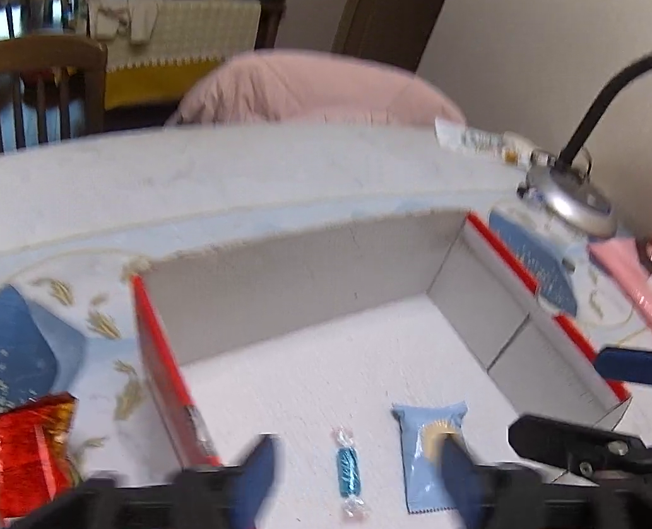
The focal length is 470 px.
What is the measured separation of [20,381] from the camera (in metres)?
0.30

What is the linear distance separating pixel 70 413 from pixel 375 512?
0.692ft

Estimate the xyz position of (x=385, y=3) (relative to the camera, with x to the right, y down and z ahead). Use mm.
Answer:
(273, -1341, 2132)

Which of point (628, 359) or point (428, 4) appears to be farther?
point (428, 4)

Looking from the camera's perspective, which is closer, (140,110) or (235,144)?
(235,144)

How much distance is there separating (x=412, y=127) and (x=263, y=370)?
1.922ft

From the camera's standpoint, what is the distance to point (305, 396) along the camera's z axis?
1.139 ft

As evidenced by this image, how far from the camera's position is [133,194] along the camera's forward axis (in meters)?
0.47

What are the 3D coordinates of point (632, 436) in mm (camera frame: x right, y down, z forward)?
(103, 55, 127)

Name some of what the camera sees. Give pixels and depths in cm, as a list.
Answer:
- long packet (484,139): 77.8 cm
- wooden chair (4,58): 70.1 cm
- small blue-wrapped candy (348,473): 30.1 cm
- pink-covered chair (314,89): 79.3 cm
- open cardboard box (301,284): 35.3 cm
- pale blue packet (421,461): 31.5 cm

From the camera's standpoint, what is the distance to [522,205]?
0.66 m

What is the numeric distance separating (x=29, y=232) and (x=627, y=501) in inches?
19.45

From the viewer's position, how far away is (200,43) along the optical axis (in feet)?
5.76

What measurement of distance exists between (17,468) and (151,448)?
100mm

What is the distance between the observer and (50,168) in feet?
1.57

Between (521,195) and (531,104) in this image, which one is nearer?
(521,195)

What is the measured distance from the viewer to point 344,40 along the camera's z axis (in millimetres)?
2189

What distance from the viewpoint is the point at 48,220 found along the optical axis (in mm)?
421
